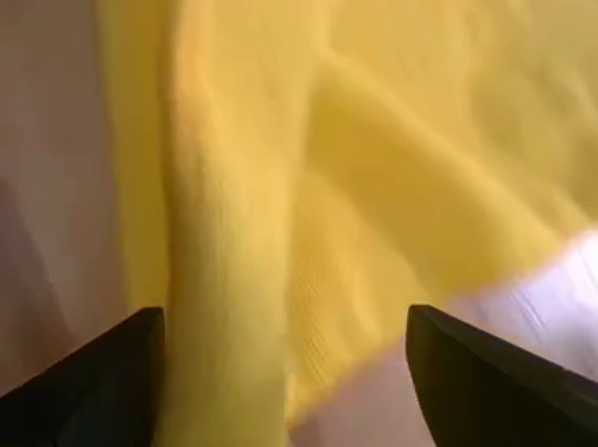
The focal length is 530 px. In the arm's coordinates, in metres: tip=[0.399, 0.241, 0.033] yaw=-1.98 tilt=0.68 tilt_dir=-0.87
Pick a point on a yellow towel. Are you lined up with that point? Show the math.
Yellow towel: pixel (401, 105)
Going straight down, the gripper lands at: (249, 334)
Gap right in the picture ≈ 0.062 m
Gap up in the picture ≈ 0.080 m
Picture right, in the arm's axes = (cos(yaw), sin(yaw)) = (cos(-1.98), sin(-1.98)) = (-0.398, -0.917)
Picture up, in the arm's axes = (-sin(yaw), cos(yaw)) = (0.917, -0.398)
Move = gap right · picture right + gap up · picture up = 0.062 · (-0.398, -0.917) + 0.080 · (0.917, -0.398) = (0.049, -0.089) m
Target = tip + move = (0.399, 0.241) + (0.049, -0.089) = (0.448, 0.152) m
Length of the move = √(0.049² + (-0.089)²) = 0.102 m
Lined up (within 0.02 m)? 0.102 ≥ 0.02, so no
